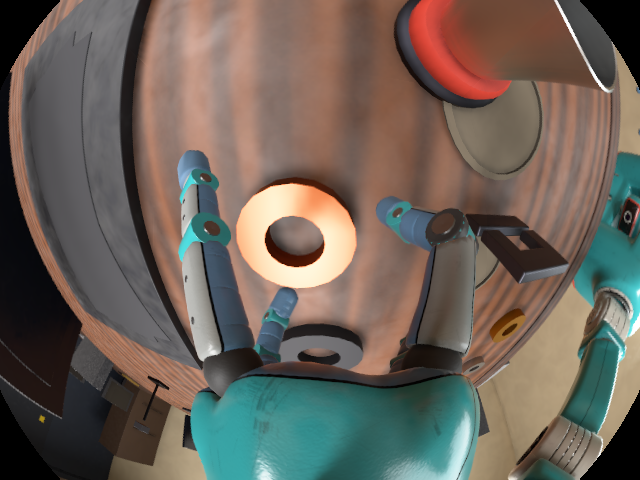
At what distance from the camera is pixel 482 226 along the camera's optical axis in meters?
0.130

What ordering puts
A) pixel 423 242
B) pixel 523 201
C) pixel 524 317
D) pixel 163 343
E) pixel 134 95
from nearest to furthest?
pixel 423 242
pixel 134 95
pixel 523 201
pixel 524 317
pixel 163 343

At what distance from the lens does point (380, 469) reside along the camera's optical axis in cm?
1.7

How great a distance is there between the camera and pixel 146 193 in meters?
0.161

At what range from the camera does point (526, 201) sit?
0.149 meters

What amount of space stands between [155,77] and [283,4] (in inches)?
4.70

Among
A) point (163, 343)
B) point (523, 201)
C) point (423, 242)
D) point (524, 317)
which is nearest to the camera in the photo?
point (423, 242)

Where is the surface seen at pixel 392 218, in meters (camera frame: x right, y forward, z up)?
(0.031, 0.087, 0.009)

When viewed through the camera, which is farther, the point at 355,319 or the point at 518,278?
the point at 355,319

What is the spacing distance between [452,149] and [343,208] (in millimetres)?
102

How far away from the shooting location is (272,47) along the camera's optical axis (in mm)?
102

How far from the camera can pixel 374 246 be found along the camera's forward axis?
0.605 feet

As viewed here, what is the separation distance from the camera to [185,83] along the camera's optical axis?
11.1 centimetres

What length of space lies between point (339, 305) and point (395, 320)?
0.079 metres

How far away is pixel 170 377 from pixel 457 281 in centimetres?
84.5

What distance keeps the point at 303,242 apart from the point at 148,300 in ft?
0.809

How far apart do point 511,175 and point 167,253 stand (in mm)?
364

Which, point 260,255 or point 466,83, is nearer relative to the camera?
point 466,83

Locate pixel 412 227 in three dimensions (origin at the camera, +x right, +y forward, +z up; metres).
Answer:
(0.034, 0.074, 0.005)

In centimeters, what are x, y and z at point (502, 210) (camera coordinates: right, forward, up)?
(18.3, 15.7, 3.0)

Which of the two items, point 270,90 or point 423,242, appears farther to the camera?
point 270,90

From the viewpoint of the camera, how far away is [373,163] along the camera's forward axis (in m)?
0.147

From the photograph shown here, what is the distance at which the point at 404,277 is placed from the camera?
0.203 m
